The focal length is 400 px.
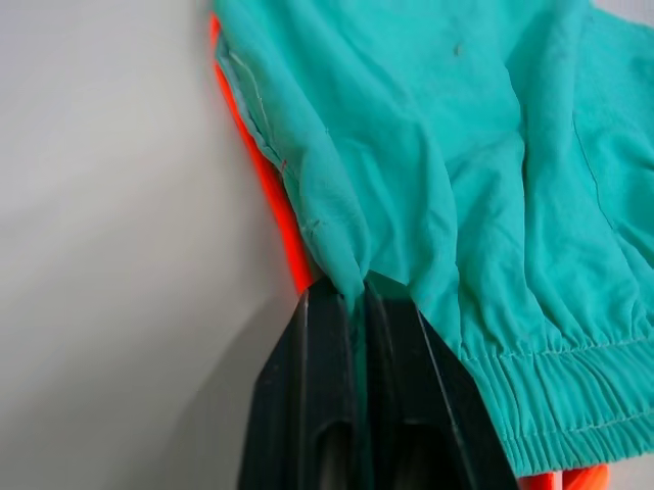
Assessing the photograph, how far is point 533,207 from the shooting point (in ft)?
0.424

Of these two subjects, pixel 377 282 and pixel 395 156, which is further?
pixel 395 156

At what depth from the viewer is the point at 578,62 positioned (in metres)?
0.173

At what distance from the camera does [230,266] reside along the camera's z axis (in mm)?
106

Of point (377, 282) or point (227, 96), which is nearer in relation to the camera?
point (377, 282)

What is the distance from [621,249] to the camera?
131mm

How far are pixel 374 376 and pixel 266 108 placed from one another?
0.078 m

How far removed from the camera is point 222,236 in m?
0.109

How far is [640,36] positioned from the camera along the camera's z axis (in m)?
0.201

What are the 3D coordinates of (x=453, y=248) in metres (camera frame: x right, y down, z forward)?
(0.034, 0.002, 0.107)

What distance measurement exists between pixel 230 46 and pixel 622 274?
13.9 cm

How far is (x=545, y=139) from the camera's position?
14.4 cm

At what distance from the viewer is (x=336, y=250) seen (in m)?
0.086

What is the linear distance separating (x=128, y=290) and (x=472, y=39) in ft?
0.522

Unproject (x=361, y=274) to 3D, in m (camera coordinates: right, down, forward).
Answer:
(0.008, 0.007, 0.089)

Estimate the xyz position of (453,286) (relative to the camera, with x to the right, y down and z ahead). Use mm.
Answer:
(33, 12, 106)

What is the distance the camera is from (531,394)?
0.095 meters

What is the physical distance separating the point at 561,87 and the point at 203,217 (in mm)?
145

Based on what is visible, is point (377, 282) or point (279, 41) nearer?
point (377, 282)

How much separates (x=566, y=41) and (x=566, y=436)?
15.9cm

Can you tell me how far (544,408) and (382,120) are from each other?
0.086m
